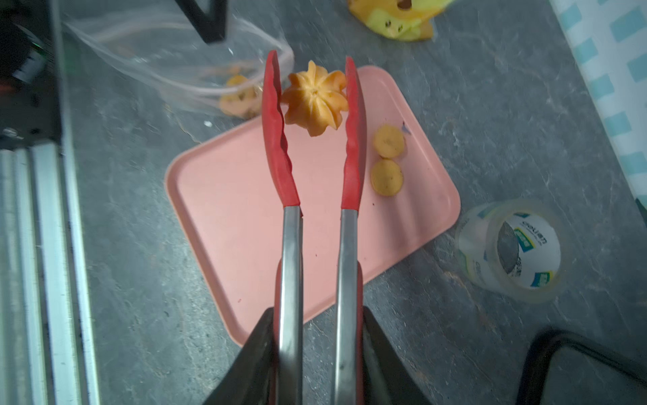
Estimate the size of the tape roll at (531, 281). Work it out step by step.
True span ≈ 10.0 cm
Edge pixels: (501, 293), (526, 199)
Span in the image = √((526 - 501)² + (293 - 199)²) = 97 px
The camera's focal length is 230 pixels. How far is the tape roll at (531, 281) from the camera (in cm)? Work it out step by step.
Depth = focal length · true span / span in the image = 230 · 10.0 / 97 = 23.7 cm
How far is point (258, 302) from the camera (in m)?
0.25
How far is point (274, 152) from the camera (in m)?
0.10
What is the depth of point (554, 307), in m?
0.29
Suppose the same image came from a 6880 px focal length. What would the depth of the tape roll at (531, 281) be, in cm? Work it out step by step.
Depth = focal length · true span / span in the image = 6880 · 10.0 / 97 = 709.3 cm
